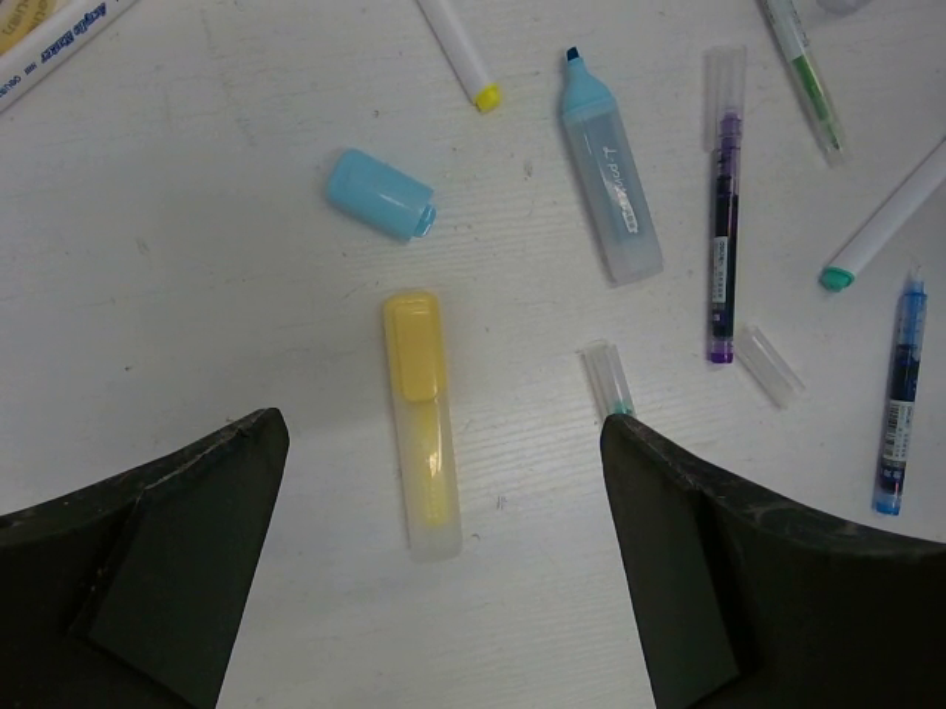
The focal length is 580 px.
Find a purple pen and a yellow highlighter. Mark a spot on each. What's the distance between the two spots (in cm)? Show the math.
Purple pen: pixel (727, 59), depth ≈ 26.1 cm
Yellow highlighter: pixel (411, 313), depth ≈ 24.3 cm
Difference in the image plane ≈ 18.4 cm
Depth difference = 26.1 − 24.3 = 1.8 cm
Total distance = √(difference in the image plane² + depth difference²) = √(18.4² + 1.8²) = 18.5 cm
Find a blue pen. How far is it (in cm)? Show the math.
Location: (889, 494)
Edge pixels: (885, 512), (918, 275)
Size in pixels = √((918 − 885)² + (512 − 275)²) = 239 px
Real size ≈ 11.9 cm
Distance = focal length × real size / size in pixels = 580 × 11.9 / 239 = 28.9 cm
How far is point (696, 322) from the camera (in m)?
0.27
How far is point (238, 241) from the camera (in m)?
0.24
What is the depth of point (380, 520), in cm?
26.3
